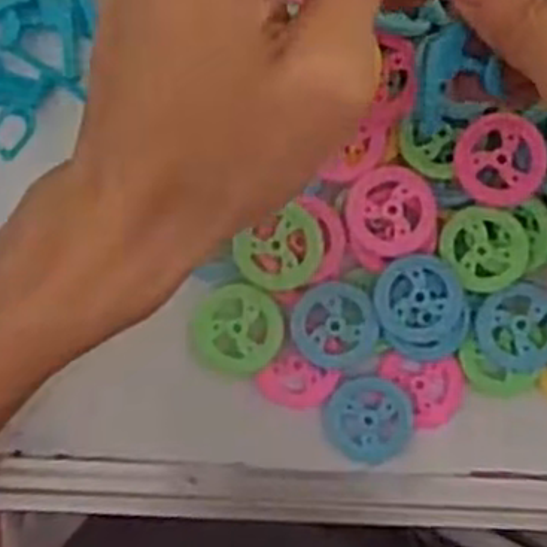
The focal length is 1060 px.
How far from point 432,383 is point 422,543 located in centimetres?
17.8

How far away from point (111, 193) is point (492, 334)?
15.5cm

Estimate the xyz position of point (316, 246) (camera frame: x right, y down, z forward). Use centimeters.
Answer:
(1.4, -0.9, 35.0)

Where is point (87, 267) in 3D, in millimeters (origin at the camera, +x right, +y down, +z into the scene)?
(-46, -2, 267)

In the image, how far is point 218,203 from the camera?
0.258m

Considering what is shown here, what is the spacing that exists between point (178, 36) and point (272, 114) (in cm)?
2.8

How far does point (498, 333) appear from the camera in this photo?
35.9 cm

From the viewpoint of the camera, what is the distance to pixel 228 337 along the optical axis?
0.360 meters

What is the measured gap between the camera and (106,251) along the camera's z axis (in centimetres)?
26.6

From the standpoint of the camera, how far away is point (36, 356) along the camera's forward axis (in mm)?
273

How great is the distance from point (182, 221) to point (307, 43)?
5.6cm

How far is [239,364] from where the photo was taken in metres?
0.358

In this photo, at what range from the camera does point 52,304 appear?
0.269m

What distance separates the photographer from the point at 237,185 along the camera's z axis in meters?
0.254

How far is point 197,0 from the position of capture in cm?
23.6

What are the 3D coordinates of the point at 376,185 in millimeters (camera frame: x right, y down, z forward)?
(34, -29, 349)

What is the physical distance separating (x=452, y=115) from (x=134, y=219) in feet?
0.439
